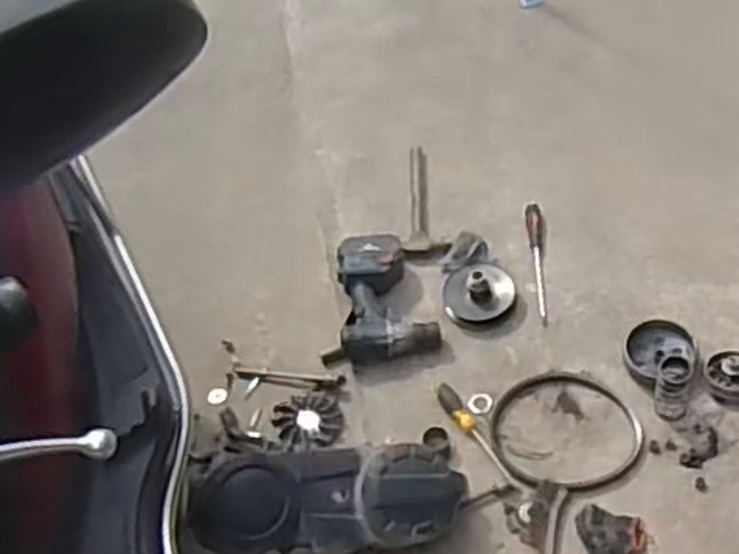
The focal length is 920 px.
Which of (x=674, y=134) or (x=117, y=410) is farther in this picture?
(x=674, y=134)

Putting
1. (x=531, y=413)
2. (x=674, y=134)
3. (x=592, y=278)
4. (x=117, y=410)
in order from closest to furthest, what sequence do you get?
(x=117, y=410) < (x=531, y=413) < (x=592, y=278) < (x=674, y=134)

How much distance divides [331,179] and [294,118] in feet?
0.63

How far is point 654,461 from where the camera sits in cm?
137.1

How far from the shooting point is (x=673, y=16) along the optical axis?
1.99 m

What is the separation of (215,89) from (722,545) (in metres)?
1.37

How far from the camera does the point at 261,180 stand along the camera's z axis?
1928 millimetres

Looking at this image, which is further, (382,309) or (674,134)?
(674,134)

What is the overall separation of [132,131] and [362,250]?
64.7 cm

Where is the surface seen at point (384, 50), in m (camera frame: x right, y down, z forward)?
(0.040, -0.497, 2.025)

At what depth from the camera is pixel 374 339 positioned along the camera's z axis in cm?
155.2

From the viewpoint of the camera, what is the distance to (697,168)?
5.702 feet

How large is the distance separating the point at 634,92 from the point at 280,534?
119.4 centimetres

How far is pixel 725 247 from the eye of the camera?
159.4 centimetres

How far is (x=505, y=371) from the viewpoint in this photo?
1515 mm

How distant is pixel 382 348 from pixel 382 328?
0.03 metres

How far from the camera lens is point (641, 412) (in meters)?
1.42

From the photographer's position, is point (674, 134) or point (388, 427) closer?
point (388, 427)

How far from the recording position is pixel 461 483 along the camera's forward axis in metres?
1.34

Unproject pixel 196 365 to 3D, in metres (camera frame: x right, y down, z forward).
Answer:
(-0.267, 0.141, 1.579)

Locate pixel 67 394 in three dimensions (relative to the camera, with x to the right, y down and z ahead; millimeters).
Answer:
(-328, 131, 1127)

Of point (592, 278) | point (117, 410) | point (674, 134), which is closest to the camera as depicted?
point (117, 410)

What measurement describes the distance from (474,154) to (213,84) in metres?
0.60
